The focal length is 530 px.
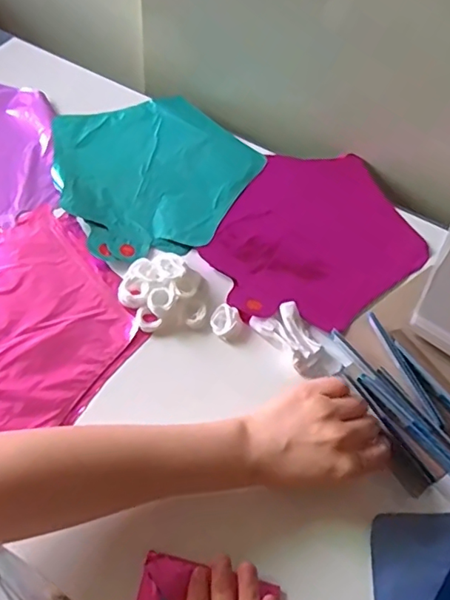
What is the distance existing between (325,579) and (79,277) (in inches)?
13.10

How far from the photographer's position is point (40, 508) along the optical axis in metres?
0.358

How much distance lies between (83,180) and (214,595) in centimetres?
41.8

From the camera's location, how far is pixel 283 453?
0.407 meters

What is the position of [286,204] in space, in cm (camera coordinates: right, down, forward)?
(7.0, -11.1, 60.5)

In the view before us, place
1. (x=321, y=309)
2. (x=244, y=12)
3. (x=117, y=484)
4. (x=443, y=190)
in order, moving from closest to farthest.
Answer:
(x=117, y=484)
(x=321, y=309)
(x=443, y=190)
(x=244, y=12)

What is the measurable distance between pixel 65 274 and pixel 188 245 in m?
0.129

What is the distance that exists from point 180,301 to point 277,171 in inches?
8.87

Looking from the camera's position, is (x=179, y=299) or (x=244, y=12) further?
(x=244, y=12)

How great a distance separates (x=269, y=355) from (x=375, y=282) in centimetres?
14.5

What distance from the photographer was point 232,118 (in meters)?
0.835

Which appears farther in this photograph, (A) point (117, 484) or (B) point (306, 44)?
(B) point (306, 44)

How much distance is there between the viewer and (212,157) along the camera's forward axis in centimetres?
63.2

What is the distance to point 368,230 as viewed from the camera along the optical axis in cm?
59.5

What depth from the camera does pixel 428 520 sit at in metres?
0.446

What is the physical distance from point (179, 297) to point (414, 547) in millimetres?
278

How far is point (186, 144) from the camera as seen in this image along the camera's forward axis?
643mm

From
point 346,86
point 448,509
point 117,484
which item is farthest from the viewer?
point 346,86

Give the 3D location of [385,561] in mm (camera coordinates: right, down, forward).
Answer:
(120, 195, 426)

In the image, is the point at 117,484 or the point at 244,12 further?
the point at 244,12

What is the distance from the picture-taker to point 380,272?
0.566m

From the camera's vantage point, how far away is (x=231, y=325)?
509mm

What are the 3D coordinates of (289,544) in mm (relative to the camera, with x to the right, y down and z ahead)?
(49, 186, 432)
